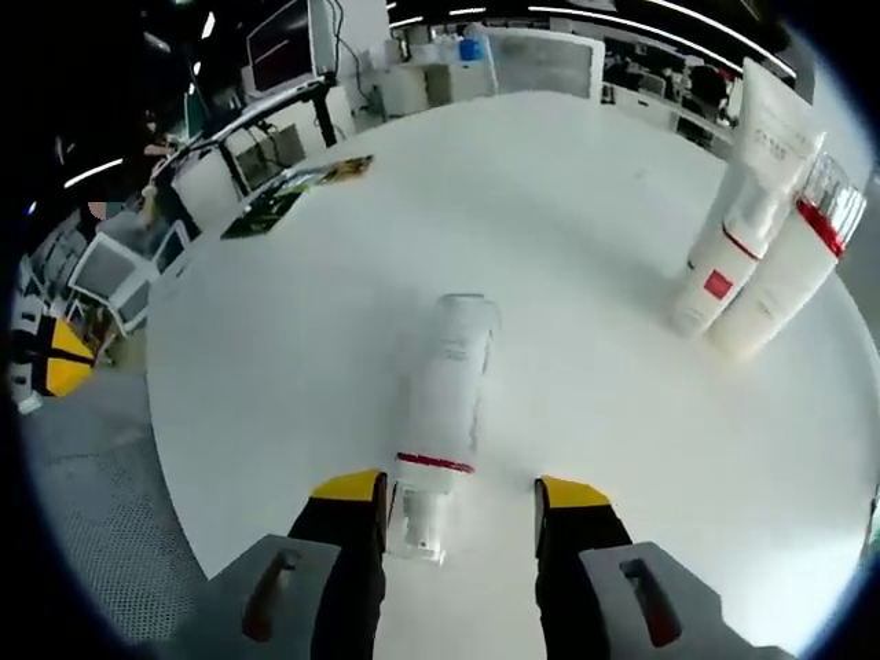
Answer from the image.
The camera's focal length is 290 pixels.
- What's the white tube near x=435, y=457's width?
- 1.2 inches.
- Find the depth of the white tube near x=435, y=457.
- 4.2 inches.
